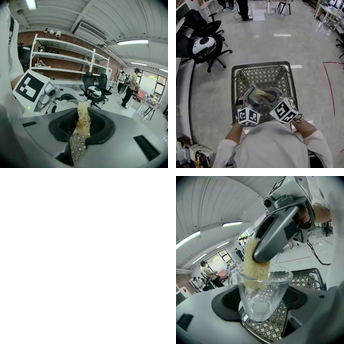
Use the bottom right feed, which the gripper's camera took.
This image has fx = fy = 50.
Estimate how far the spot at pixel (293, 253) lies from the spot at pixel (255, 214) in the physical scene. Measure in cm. About 345.6 centimeters.
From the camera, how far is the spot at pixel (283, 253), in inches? Estimated at 87.4 inches.
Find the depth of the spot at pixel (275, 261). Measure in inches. 81.7 inches, roughly.
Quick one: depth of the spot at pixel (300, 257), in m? I'd say 1.399 meters.
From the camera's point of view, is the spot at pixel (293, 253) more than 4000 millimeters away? no
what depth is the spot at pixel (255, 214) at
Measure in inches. Close to 106.3 inches.
